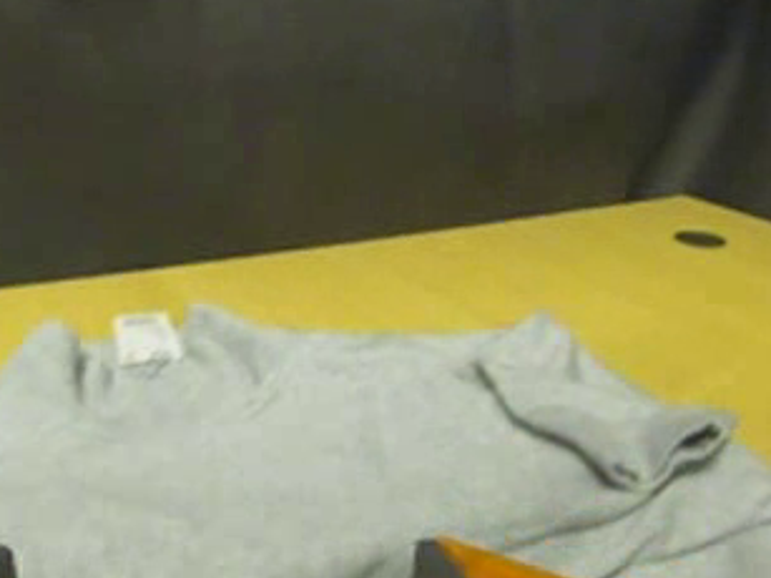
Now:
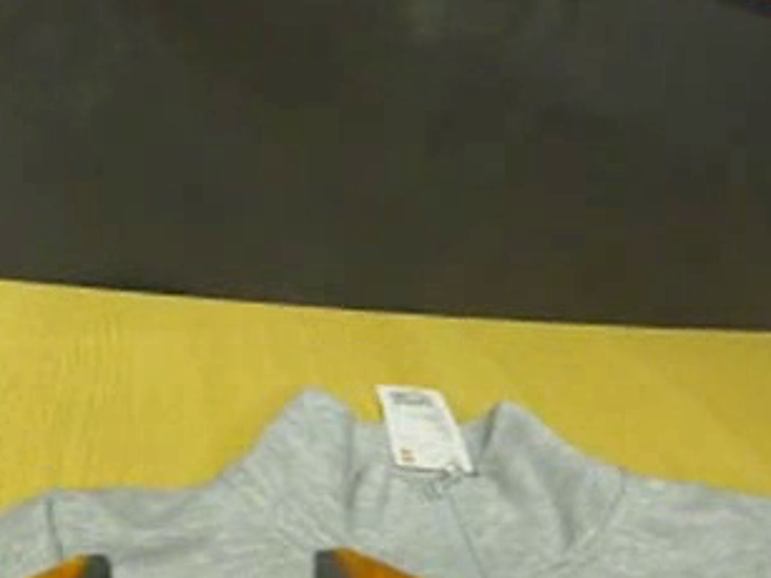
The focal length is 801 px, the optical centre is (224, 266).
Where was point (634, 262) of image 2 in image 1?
[337, 181]
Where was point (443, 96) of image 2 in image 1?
[128, 90]
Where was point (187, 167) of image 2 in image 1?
out of view
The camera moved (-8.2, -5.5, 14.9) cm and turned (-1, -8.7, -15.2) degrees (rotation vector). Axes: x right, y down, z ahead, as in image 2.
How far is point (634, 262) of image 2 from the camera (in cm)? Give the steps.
In image 1: (337, 181)
Lens distortion: too large to triangulate
Depth by eye: about 57.2 cm
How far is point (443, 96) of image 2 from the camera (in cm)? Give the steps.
In image 1: (128, 90)
Lens distortion: too large to triangulate
Depth by eye: about 52.7 cm
